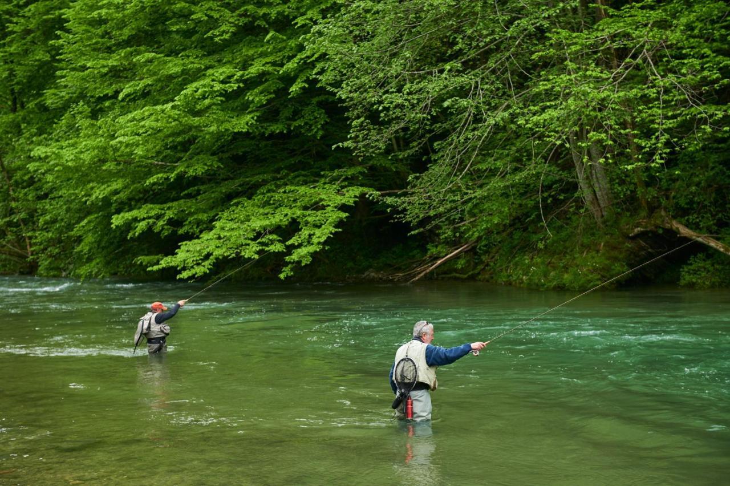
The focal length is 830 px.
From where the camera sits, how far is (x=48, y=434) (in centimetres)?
759

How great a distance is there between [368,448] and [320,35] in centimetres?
1614

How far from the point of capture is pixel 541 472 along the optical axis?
6.30m

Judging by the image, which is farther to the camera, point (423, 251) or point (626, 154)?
point (423, 251)

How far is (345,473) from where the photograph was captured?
6.34 metres

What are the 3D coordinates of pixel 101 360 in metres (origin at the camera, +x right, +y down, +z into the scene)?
(-3.81, 1.70, 11.97)

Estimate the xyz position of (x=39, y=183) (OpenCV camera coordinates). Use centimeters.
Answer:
(-1256, -227, 3195)

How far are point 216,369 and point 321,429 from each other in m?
3.71

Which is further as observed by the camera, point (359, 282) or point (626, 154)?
point (359, 282)

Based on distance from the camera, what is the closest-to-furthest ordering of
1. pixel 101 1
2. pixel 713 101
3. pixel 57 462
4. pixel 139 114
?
1. pixel 57 462
2. pixel 713 101
3. pixel 139 114
4. pixel 101 1

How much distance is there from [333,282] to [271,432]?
17466mm

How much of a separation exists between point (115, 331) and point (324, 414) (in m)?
8.12

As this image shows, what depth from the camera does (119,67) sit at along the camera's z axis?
988 inches

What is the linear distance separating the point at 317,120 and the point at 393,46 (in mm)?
4808

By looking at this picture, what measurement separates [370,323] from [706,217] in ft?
28.1

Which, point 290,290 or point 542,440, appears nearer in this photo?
point 542,440

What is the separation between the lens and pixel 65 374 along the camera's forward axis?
1084cm

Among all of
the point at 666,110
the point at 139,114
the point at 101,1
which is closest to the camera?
the point at 666,110

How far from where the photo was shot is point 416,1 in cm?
1734

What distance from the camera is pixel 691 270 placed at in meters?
19.3

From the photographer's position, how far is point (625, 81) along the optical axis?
16.3 meters

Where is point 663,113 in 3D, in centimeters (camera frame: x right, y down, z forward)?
(530, -230, 1471)

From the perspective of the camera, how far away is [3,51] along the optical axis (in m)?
33.0
